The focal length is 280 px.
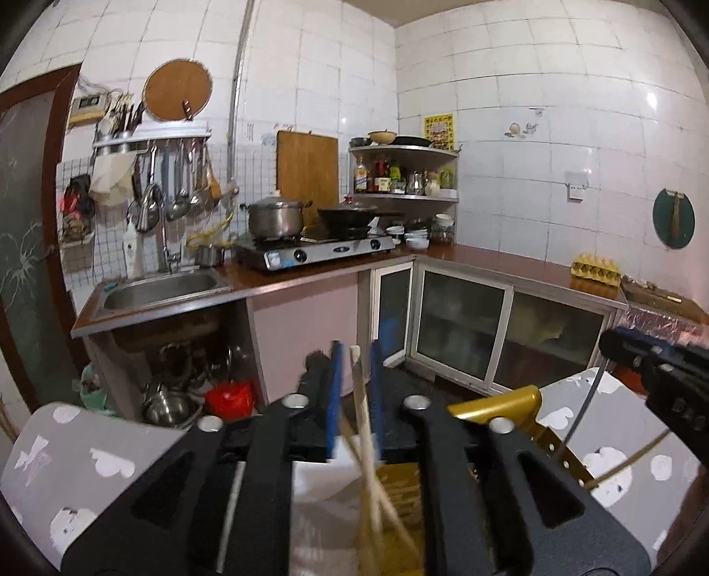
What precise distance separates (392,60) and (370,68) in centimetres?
32.0

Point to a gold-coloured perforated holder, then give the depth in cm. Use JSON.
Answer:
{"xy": [502, 406], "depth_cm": 14.6}

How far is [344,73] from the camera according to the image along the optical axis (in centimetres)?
147.8

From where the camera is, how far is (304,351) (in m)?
1.143

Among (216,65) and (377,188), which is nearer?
(216,65)

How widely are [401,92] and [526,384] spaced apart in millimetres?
2238

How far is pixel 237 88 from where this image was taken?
3.461 ft

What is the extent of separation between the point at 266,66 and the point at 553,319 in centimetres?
196.2

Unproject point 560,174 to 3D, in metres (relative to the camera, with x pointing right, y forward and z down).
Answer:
(1.207, 1.172, -0.655)

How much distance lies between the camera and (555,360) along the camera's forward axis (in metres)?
0.980

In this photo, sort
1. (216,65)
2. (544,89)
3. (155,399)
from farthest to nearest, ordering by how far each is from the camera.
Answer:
(544,89) → (216,65) → (155,399)

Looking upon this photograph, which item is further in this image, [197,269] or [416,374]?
[416,374]

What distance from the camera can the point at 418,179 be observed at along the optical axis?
1.647 m

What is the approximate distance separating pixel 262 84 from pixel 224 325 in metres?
1.282

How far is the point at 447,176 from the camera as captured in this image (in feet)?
5.553

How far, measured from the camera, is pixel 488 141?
57.36 inches

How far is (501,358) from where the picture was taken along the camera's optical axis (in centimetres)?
118.3

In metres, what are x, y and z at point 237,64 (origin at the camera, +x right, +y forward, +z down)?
(-0.633, 1.008, -1.190)
